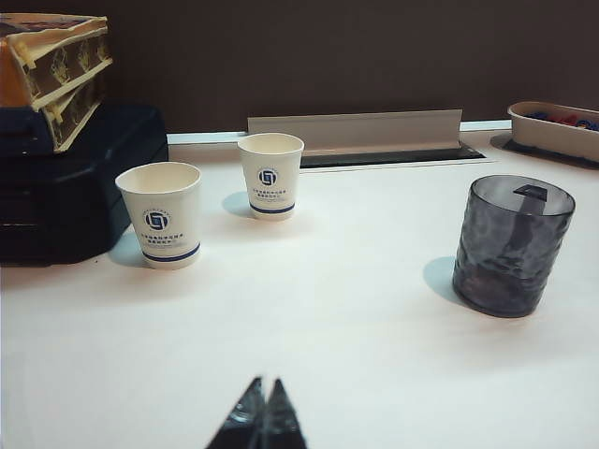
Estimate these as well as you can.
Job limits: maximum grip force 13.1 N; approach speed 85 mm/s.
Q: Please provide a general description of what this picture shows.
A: The picture shows two printed paper cups and a dark translucent tumbler on a white surface, with a dark case and a patterned box at the left and a shallow container at the far right.
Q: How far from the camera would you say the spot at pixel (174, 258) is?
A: Around 0.406 meters.
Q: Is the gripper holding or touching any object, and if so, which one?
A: The gripper does not appear to be holding or touching any object.
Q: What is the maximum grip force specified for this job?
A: 13.1 N
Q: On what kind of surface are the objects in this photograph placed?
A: The objects are placed on a smooth white tabletop.
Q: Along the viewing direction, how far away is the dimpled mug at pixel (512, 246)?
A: About 0.326 meters from the camera.
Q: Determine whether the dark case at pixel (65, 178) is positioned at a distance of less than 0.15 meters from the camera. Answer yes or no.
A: no
